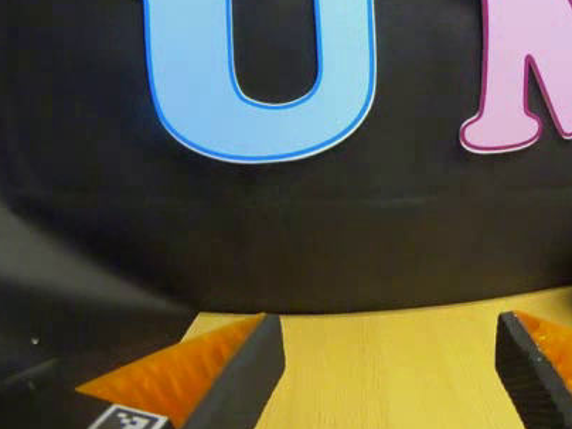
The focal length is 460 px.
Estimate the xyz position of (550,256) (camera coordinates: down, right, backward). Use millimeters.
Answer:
(90, 382, -592)

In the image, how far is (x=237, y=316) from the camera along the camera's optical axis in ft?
2.331

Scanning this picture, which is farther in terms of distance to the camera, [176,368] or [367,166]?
[367,166]

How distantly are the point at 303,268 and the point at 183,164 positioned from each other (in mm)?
225

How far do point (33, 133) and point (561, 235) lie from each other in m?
0.746

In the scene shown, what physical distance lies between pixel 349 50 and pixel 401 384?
1.497 feet

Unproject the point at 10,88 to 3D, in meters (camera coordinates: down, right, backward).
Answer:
(-0.157, -0.380, -0.508)

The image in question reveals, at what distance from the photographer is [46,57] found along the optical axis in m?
0.481

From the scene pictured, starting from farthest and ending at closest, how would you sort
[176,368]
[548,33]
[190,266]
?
[190,266], [548,33], [176,368]

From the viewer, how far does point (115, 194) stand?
0.560 m

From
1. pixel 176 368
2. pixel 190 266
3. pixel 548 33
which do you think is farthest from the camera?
pixel 190 266

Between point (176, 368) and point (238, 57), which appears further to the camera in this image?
point (238, 57)

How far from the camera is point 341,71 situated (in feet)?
1.500

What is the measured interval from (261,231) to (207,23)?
294 mm

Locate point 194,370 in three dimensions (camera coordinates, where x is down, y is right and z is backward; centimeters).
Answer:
(5.2, -2.8, -12.5)

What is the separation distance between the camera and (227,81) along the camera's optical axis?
47.0 centimetres

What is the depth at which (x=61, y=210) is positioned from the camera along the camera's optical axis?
1.901 feet

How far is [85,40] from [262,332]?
0.473 m

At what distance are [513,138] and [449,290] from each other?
28.2 cm

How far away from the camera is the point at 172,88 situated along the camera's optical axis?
47.8 centimetres

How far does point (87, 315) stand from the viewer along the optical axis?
0.651 m

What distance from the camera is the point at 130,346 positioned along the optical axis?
0.683 metres
